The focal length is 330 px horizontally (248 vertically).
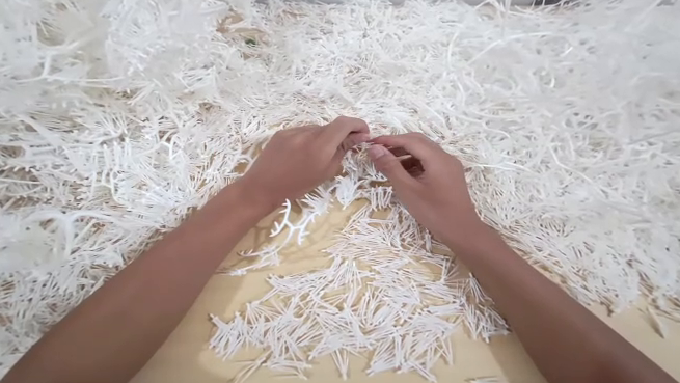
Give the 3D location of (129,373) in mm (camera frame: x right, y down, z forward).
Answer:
(-151, 171, 238)

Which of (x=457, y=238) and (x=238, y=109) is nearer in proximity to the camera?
(x=457, y=238)

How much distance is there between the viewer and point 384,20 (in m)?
0.42

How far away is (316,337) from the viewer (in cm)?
29.1

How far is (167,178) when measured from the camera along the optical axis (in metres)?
0.30

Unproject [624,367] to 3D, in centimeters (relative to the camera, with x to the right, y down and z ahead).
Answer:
(19.6, 15.9, 26.1)

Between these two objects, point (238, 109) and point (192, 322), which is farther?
point (238, 109)

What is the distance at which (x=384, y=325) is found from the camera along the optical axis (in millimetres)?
300

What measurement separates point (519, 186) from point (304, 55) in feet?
1.00

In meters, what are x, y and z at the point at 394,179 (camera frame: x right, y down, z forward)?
(0.047, -0.016, 0.293)

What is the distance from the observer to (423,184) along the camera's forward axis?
28.6cm

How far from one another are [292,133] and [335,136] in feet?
0.13

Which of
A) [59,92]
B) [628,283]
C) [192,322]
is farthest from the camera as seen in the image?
[628,283]

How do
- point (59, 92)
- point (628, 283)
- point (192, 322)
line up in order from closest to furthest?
point (59, 92), point (192, 322), point (628, 283)

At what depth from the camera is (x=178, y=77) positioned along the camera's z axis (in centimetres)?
24.7

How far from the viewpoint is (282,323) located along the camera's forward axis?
0.949ft

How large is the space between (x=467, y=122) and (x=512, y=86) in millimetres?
60

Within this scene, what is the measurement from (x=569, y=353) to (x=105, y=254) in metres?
0.37

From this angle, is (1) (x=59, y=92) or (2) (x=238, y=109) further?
(2) (x=238, y=109)

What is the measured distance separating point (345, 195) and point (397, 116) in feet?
0.47

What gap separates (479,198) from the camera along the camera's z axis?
1.156 feet

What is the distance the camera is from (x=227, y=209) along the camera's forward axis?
0.28 m

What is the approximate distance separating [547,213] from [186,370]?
1.231ft
